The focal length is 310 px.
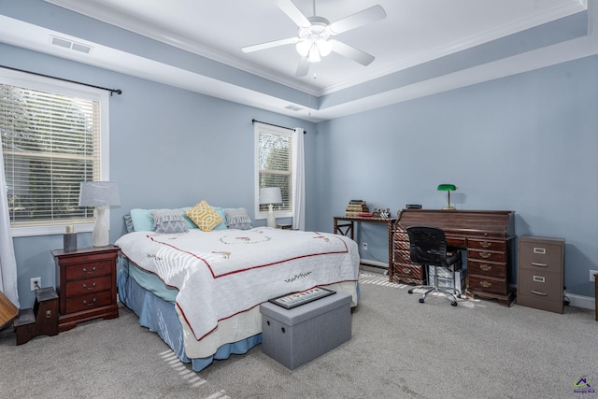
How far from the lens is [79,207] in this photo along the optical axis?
11.0 feet

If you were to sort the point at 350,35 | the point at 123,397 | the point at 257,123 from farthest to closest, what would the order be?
1. the point at 257,123
2. the point at 350,35
3. the point at 123,397

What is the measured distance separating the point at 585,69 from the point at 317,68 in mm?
3020

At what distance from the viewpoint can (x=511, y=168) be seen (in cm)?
383

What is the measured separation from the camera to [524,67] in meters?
3.60

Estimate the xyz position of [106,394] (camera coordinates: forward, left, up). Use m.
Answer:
(1.84, 1.14, -1.15)

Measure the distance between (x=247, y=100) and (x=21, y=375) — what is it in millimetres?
3897

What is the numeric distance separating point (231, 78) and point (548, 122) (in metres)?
3.82

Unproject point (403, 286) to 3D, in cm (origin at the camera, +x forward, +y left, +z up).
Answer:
(414, -138, -115)

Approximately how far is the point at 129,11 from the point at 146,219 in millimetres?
2103

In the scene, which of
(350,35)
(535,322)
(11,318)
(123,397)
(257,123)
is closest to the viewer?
(123,397)

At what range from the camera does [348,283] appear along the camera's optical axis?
3088 mm

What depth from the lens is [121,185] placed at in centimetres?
362

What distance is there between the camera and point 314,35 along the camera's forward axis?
2607mm

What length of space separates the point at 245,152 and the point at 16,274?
3039 mm

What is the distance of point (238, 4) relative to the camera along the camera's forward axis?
288 centimetres

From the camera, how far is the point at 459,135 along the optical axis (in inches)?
168

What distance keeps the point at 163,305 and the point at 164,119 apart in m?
2.49

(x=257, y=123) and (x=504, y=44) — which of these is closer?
(x=504, y=44)

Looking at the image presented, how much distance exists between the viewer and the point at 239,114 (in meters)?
4.84

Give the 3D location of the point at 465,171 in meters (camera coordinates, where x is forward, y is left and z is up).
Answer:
(4.20, -2.25, 0.38)

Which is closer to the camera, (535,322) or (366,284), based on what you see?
(535,322)

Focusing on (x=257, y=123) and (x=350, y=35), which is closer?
(x=350, y=35)
